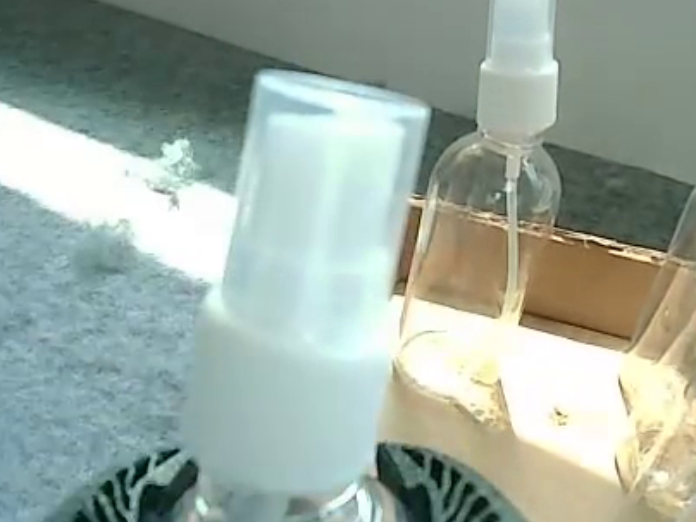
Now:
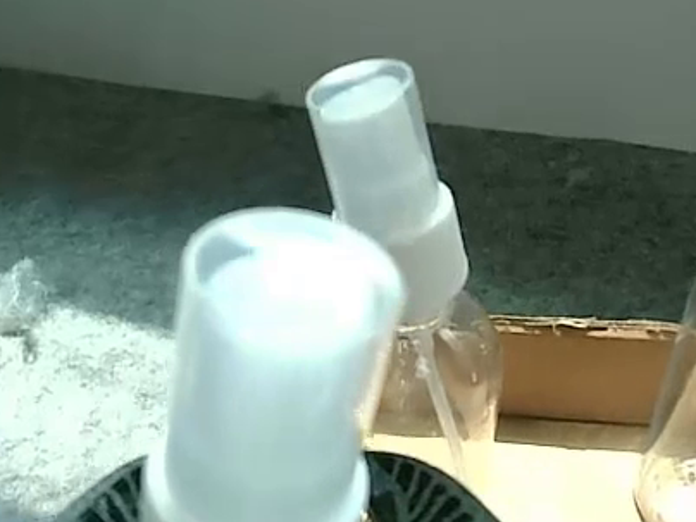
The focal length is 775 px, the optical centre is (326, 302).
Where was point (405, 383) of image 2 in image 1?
[489, 197]
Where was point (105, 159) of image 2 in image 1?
[242, 98]
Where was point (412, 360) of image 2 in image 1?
[500, 173]
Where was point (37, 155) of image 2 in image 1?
[187, 84]
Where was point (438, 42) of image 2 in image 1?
hidden
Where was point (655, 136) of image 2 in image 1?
[680, 170]
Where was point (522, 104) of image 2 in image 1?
[581, 125]
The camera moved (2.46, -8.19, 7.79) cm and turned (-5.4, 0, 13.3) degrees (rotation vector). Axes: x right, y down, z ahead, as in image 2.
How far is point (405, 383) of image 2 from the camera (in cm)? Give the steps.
In image 1: (489, 197)
Lens distortion: small
With the camera's turn undone = (489, 197) rotated by (5.4, 0, -13.3) degrees = (455, 86)
Disparity in y = 86 − 383 = -297 px
Pixels from centre = 86 − 302 = -216 px
Depth = (focal length × move down − pixels from centre × move ahead) ÷ disparity = (775 × (-8.19) − (-216) × 7.79) ÷ (-297) = (-6347.25 − (-1682.64)) ÷ (-297) = -4664.61 ÷ (-297) = 15.7 cm
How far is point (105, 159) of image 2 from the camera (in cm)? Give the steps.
In image 1: (242, 98)
Lens distortion: small
With the camera's turn undone = (242, 98) rotated by (5.4, 0, -13.3) degrees = (185, 44)
Disparity in y = 44 − 159 = -115 px
Pixels from centre = 44 − 302 = -258 px
Depth = (focal length × move down − pixels from centre × move ahead) ÷ disparity = (775 × (-8.19) − (-258) × 7.79) ÷ (-115) = (-6347.25 − (-2009.82)) ÷ (-115) = -4337.43 ÷ (-115) = 37.7 cm
